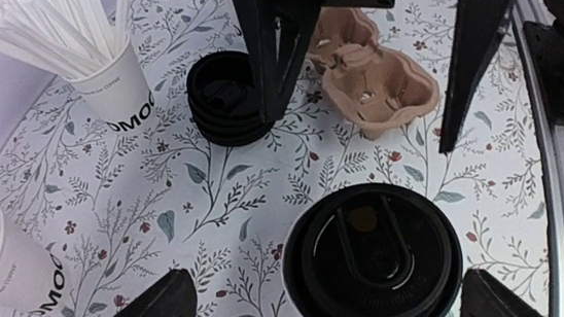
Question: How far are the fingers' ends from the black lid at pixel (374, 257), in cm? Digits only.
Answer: 6.4

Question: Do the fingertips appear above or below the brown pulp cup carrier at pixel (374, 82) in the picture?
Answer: below

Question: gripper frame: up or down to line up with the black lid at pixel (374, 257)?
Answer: down

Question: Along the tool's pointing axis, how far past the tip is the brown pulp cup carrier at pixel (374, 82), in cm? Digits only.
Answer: 30.4

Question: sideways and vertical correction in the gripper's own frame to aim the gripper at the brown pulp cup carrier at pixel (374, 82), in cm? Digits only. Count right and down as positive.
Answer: +5.1, +4.8

